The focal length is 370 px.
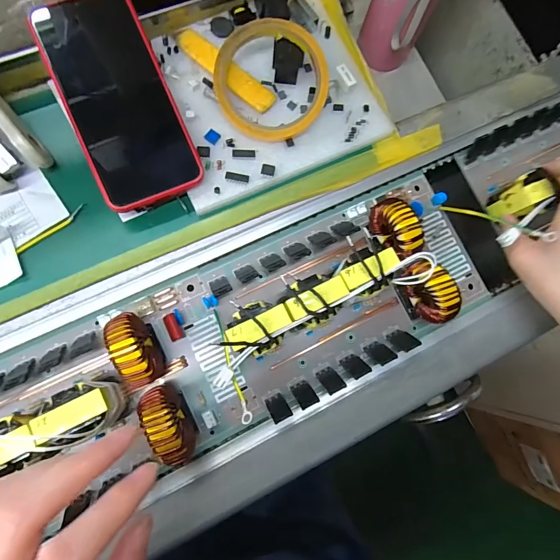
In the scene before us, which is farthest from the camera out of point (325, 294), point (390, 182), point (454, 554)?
point (454, 554)

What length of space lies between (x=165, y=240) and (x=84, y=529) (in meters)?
0.206

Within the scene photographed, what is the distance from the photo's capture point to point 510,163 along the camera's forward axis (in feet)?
1.185

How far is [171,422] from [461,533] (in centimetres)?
129.4

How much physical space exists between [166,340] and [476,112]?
1.151 feet

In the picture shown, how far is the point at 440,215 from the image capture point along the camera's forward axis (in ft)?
1.123

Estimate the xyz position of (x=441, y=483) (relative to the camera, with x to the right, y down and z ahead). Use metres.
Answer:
(0.525, 0.659, 1.209)

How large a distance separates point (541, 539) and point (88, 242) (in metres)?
1.357

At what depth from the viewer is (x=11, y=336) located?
280mm

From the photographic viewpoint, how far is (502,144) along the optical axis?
360mm

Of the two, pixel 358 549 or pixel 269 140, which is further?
pixel 358 549

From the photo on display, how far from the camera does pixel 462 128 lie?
0.348 m

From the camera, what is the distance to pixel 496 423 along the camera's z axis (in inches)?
37.15

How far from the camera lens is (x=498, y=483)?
3.655 ft

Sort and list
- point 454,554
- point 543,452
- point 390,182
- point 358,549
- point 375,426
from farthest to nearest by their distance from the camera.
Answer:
point 454,554 → point 543,452 → point 358,549 → point 390,182 → point 375,426

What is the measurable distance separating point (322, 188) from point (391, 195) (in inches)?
2.66

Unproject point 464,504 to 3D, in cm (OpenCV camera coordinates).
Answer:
(57.4, 69.9, 116.2)

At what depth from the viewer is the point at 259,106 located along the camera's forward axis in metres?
0.317

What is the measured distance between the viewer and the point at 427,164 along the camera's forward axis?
0.347 meters

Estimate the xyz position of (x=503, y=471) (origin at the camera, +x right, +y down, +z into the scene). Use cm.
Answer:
(61.1, 52.2, 101.7)

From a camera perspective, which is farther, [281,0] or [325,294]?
[281,0]

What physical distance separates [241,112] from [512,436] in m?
0.985

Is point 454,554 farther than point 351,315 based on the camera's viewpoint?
Yes
